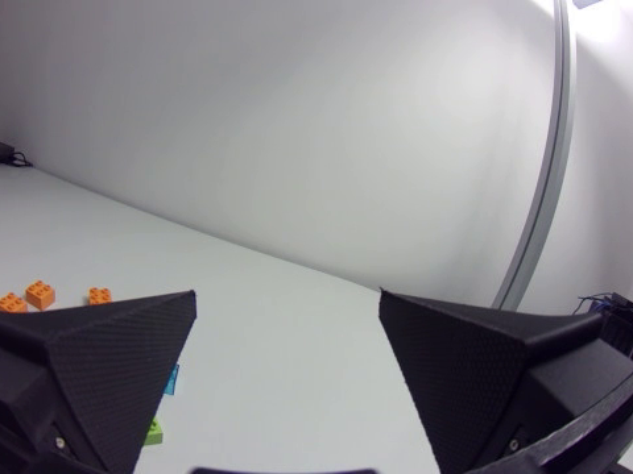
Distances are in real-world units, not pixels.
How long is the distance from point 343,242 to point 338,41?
54.7 centimetres

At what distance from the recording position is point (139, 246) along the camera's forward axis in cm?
53.5

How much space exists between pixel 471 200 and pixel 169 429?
0.871 metres

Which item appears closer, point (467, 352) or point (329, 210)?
point (467, 352)

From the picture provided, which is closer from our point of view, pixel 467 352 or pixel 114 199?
pixel 467 352

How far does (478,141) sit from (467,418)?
871 mm

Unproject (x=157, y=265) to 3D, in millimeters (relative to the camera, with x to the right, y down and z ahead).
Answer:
(-292, 56, 499)

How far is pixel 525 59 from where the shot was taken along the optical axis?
67.9 cm

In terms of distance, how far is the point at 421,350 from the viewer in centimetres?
8.8

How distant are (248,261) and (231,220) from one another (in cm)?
15.3

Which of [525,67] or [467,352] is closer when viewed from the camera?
[467,352]

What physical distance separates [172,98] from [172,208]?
0.314 metres

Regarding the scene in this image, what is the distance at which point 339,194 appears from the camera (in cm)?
77.5

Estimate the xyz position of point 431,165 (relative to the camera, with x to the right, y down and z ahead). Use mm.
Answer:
(318, -192, 763)

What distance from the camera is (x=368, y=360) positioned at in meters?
0.449

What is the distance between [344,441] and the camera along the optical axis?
0.267 meters

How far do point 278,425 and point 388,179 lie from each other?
2.139 ft

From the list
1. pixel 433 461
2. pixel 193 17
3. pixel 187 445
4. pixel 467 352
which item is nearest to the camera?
pixel 467 352

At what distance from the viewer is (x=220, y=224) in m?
0.785

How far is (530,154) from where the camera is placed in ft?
2.493

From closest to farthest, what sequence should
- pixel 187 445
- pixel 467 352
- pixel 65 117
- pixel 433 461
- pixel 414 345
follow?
pixel 467 352 → pixel 414 345 → pixel 187 445 → pixel 433 461 → pixel 65 117

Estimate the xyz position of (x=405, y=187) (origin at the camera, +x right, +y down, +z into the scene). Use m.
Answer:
(0.240, -0.130, 0.776)

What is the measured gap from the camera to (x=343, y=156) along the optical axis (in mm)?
751
